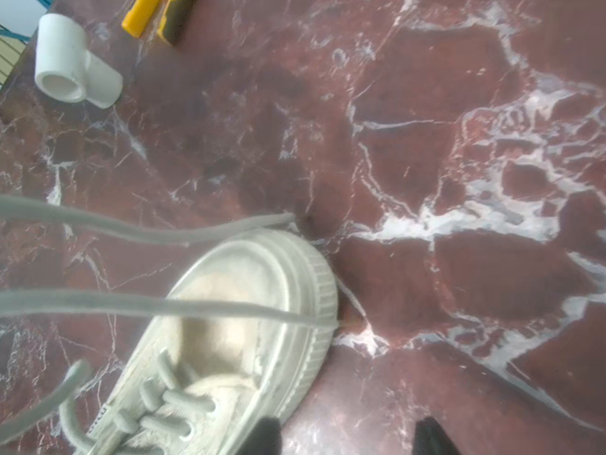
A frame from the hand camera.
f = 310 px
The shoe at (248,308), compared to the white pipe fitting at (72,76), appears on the right side in the image.
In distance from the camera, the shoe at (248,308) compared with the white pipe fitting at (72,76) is closer.
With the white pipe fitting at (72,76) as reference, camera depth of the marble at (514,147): closer.
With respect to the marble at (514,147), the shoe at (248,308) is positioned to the left in the frame.
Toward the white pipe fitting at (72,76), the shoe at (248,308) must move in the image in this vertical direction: up.
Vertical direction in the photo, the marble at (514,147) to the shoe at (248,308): down.
